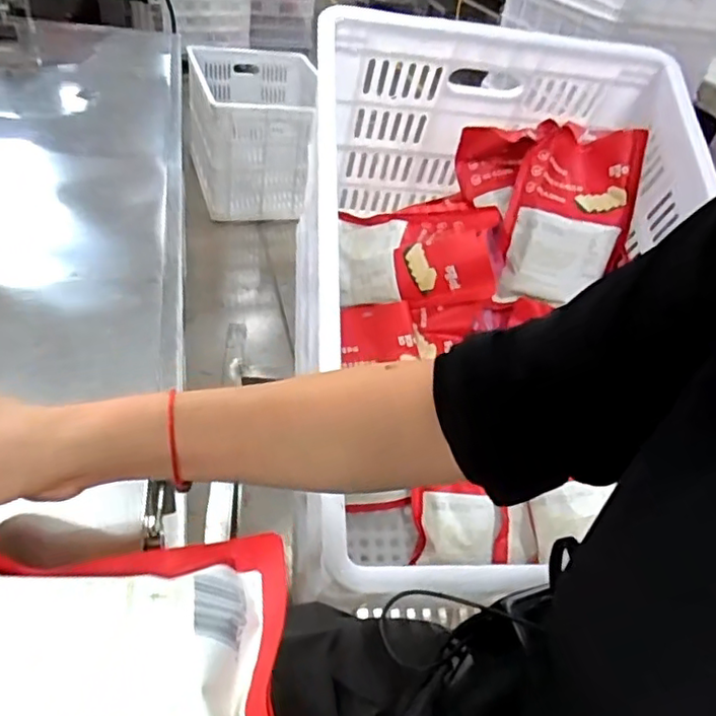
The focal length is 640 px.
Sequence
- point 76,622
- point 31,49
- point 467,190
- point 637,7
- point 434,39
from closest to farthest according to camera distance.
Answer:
point 76,622
point 434,39
point 467,190
point 31,49
point 637,7

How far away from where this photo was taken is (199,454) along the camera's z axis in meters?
0.353

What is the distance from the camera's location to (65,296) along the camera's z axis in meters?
0.767

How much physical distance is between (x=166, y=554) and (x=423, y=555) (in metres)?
0.545

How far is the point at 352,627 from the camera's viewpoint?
1.805 feet

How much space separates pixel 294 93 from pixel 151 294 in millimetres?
2075

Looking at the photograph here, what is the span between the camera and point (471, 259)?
0.855 metres

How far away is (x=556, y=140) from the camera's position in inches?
35.15

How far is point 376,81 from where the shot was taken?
2.744 ft

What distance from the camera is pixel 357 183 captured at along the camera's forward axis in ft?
3.286

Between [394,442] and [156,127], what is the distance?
3.795 feet

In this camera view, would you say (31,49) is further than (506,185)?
Yes

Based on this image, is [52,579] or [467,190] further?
[467,190]

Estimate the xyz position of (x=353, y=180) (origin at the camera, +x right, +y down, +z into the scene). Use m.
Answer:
(-0.007, -0.277, 0.994)

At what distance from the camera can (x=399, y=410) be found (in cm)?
37.6

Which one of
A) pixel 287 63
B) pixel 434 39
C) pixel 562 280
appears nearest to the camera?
pixel 434 39

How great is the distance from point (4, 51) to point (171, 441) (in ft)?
4.987

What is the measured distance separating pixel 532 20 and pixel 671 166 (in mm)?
1531

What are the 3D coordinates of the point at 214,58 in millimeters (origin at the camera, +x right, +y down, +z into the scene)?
(-524, -1093, 2329)

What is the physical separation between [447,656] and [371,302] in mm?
557

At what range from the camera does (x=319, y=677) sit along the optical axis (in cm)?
49.8

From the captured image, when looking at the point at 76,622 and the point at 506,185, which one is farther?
the point at 506,185

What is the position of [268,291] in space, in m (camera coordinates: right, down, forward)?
(-0.275, -0.204, 1.958)
